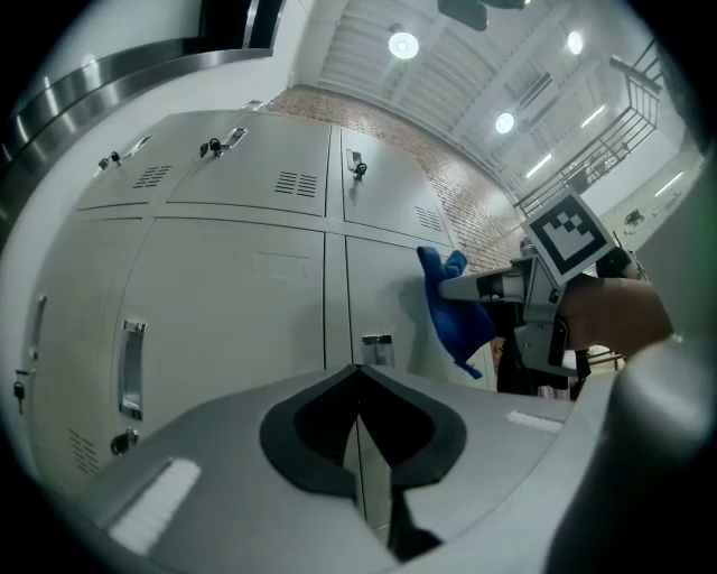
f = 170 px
the spot at pixel (424, 154) depth value (inches) = 84
the spot at pixel (282, 219) → the spot at pixel (234, 357) length (inches) = 7
real distance the spot at pixel (424, 229) to the spot at pixel (494, 257) (inches) = 74
